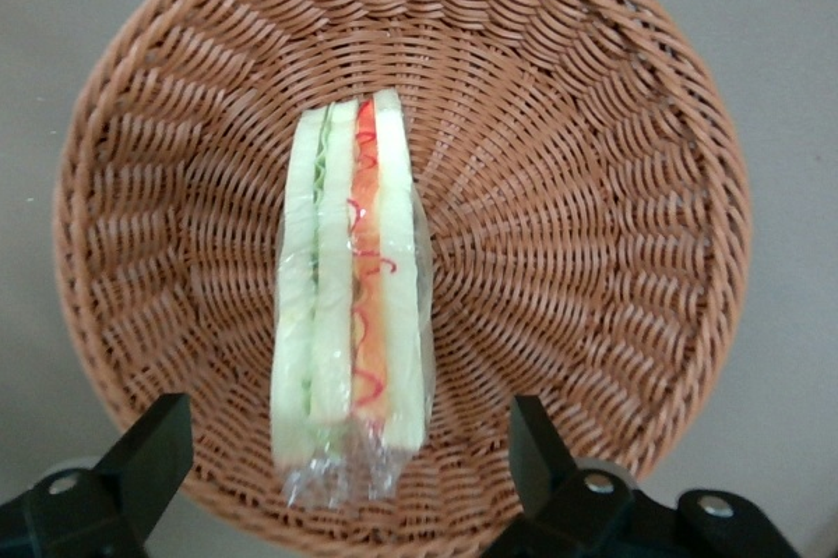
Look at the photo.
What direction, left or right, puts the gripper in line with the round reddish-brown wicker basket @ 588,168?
right
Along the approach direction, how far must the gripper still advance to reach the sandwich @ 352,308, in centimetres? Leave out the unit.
2.2
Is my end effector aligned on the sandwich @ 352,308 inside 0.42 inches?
no
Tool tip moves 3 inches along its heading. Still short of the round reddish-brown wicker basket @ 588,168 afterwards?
yes
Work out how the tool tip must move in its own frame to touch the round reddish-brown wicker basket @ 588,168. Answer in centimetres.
right 10.6, then up 6.5, then forward 10.8
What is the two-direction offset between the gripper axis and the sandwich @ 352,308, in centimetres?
left 0.2, then up 2.3
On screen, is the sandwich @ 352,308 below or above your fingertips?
above
